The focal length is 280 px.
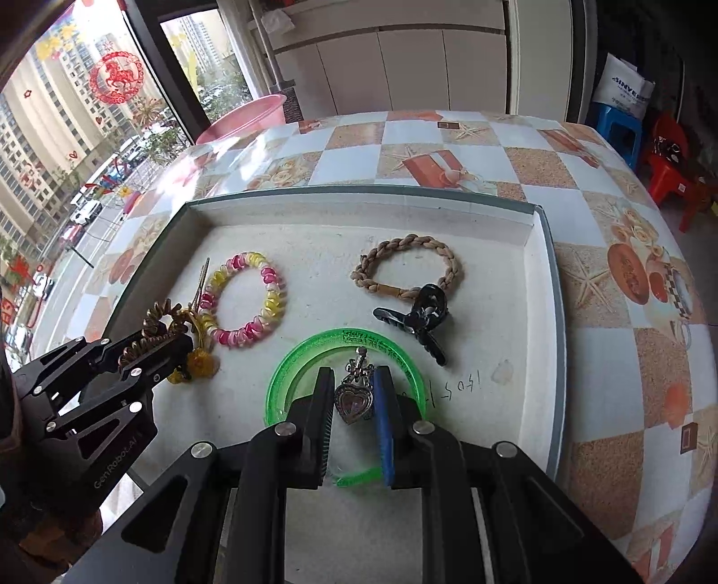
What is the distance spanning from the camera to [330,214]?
0.184 m

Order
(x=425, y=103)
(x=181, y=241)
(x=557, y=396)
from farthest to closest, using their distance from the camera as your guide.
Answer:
(x=425, y=103)
(x=181, y=241)
(x=557, y=396)

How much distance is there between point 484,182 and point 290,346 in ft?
0.641

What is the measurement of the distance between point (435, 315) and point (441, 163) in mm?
166

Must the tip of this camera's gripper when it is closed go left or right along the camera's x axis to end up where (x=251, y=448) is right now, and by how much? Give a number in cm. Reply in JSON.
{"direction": "left", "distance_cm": 2.9}

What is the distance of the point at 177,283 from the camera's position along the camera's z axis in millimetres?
207

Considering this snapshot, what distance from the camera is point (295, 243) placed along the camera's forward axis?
192mm

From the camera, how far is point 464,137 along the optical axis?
233 mm

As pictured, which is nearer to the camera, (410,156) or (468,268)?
(468,268)

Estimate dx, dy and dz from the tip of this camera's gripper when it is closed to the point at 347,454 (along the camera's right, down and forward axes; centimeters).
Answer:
(-0.3, 3.2, -1.4)

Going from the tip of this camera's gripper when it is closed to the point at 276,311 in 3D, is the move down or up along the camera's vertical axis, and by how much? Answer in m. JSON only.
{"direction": "up", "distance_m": 0.034}

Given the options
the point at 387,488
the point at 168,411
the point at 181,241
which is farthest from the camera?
the point at 181,241

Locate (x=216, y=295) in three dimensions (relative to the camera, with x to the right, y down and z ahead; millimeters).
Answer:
(-98, -8, 183)

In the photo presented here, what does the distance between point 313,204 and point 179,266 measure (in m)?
0.140

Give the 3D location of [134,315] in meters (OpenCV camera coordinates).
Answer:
(-0.184, 0.007, 0.181)

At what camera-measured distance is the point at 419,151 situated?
0.757ft

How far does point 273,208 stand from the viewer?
19.5cm

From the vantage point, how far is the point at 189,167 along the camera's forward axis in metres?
0.341

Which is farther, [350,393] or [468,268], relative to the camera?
[468,268]

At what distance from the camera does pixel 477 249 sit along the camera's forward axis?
157mm

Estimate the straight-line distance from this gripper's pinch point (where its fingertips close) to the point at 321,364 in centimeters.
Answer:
2.0

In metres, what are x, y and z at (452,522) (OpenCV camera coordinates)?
(0.021, 0.044, 0.041)

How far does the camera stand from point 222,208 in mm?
210

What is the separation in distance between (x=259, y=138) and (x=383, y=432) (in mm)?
416

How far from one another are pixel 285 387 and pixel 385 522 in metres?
0.082

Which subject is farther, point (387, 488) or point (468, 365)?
point (468, 365)

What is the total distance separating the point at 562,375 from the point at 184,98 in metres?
1.310
